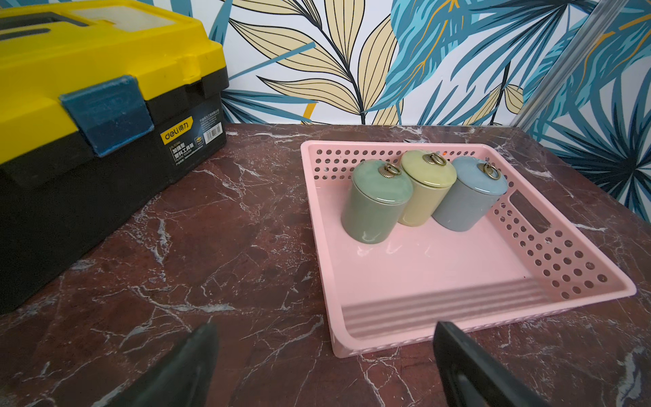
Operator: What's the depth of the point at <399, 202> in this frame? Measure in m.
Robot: 0.275 metres
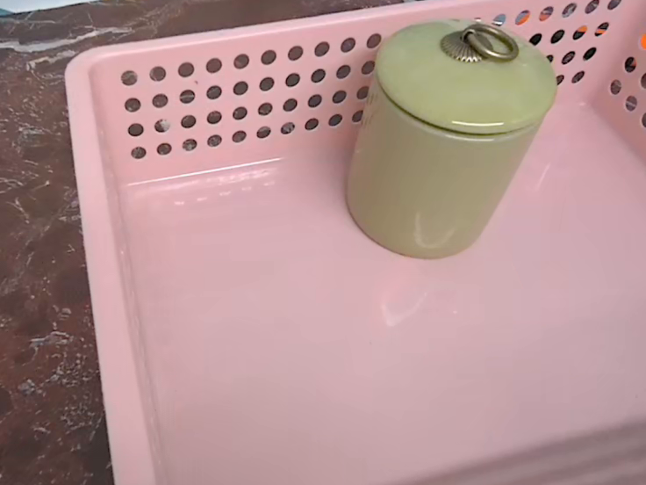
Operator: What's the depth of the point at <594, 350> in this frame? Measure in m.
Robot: 0.316 metres
